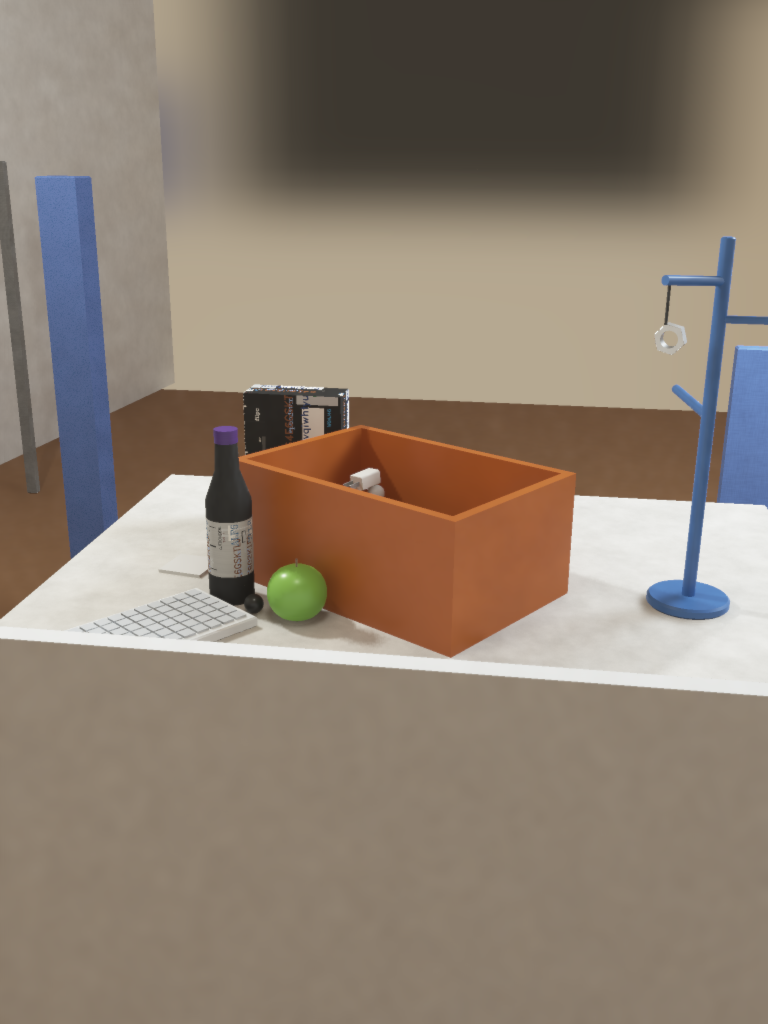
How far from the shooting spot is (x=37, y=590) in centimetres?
139.7

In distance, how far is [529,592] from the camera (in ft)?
4.35

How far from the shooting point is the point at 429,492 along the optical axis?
1.51m

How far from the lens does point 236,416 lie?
554.1cm

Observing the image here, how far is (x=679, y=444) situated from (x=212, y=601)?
13.544 ft

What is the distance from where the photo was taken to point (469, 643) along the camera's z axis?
1.24 meters

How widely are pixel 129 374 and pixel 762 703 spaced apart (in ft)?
17.70

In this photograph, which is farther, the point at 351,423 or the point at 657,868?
the point at 351,423

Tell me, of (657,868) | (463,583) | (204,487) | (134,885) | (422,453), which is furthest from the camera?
(204,487)

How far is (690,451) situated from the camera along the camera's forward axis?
4954mm

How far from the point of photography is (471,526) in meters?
1.19

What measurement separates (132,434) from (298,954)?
14.878 feet

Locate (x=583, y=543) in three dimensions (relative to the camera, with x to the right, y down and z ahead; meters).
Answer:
(0.306, 0.048, 1.588)

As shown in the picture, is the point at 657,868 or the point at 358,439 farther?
the point at 358,439

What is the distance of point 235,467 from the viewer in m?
1.31

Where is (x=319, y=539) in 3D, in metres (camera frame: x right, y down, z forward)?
(-0.082, 0.035, 1.321)

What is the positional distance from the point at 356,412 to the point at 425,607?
14.699ft
